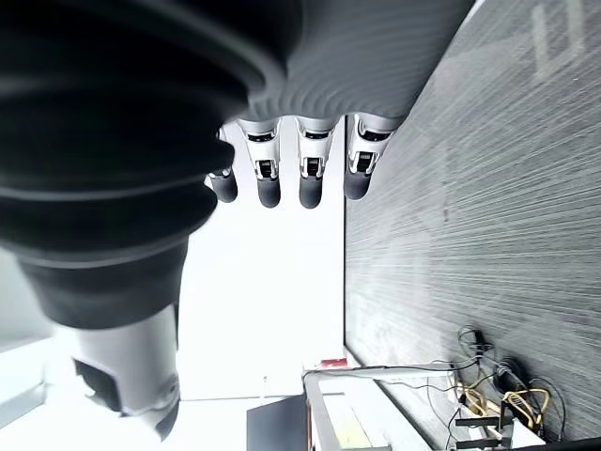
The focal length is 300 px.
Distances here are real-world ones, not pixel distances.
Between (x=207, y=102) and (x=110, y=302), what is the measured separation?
0.243 feet

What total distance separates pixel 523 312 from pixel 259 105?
118.8 cm

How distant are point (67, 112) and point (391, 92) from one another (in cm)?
9.3

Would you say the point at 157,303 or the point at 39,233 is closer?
the point at 39,233

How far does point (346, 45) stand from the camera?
0.064 m

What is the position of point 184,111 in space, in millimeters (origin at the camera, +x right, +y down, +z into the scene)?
(-27, -36, 82)

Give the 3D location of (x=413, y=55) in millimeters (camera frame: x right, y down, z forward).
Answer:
(38, -55, 87)

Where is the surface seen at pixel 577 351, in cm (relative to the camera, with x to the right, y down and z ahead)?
(77.5, 29.1, 76.9)

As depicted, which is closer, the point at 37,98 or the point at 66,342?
the point at 37,98

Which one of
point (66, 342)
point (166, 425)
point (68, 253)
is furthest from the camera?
point (166, 425)

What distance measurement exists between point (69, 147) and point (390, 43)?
7.8 cm

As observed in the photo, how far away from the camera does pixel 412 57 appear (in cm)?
8.5

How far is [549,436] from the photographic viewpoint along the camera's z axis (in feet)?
2.743

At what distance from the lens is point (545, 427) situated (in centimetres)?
85.5

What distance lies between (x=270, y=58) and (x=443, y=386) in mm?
1675

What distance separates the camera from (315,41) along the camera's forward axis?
6.3 centimetres

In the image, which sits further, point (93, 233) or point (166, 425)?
point (166, 425)

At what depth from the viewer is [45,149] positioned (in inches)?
2.72

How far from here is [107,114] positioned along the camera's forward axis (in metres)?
0.073

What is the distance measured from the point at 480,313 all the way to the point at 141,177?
1391mm

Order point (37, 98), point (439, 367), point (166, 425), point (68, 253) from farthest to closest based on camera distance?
1. point (439, 367)
2. point (166, 425)
3. point (68, 253)
4. point (37, 98)

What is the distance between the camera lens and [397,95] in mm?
101

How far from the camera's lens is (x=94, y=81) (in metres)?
0.070
